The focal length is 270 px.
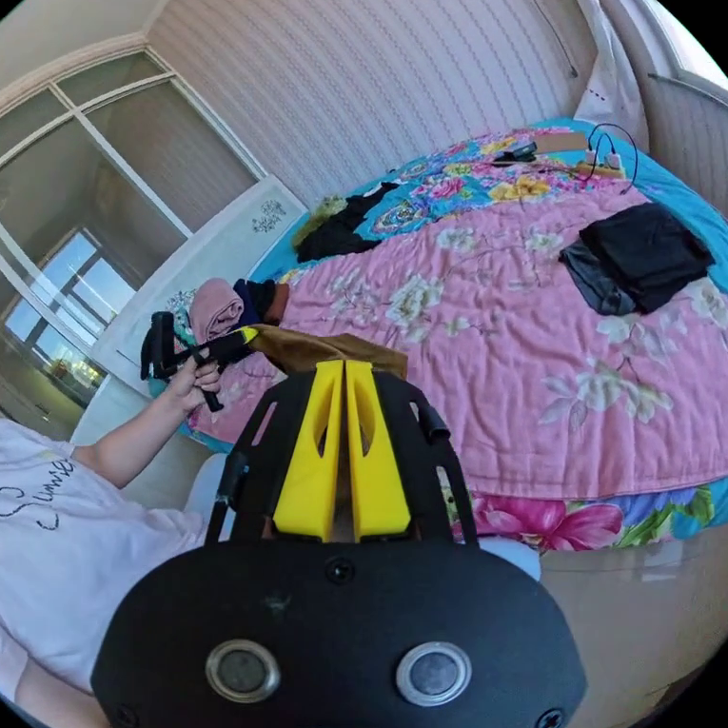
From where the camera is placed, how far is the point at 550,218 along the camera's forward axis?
2.302ft

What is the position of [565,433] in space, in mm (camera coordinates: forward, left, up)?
(392, -361, -122)

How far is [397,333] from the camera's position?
2.523 feet

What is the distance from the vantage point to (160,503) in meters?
1.426

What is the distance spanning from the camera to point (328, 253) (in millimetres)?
1428

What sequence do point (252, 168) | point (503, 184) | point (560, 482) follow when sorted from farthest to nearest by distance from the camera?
point (252, 168) > point (503, 184) > point (560, 482)

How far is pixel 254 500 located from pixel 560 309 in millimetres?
689

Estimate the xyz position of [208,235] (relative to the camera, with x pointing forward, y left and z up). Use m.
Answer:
(1.695, 1.185, 1.003)

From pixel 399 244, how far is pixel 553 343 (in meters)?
0.784

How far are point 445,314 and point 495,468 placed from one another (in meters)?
0.422

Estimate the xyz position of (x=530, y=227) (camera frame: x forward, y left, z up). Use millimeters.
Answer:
(724, -562, 440)

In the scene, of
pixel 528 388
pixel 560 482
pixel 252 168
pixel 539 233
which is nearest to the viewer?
pixel 560 482

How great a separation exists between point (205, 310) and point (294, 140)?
210.1cm

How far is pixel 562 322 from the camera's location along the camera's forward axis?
0.502 metres

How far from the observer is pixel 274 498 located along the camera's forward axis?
63 mm

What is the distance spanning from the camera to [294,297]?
1.255m

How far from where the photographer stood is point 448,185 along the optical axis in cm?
123.7

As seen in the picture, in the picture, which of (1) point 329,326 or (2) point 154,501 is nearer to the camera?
(1) point 329,326

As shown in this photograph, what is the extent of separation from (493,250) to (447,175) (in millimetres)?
935

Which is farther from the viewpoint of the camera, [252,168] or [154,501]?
[252,168]

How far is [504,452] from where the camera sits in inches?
17.09

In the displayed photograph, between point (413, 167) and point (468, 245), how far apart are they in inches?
56.31

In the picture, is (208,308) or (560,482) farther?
(208,308)
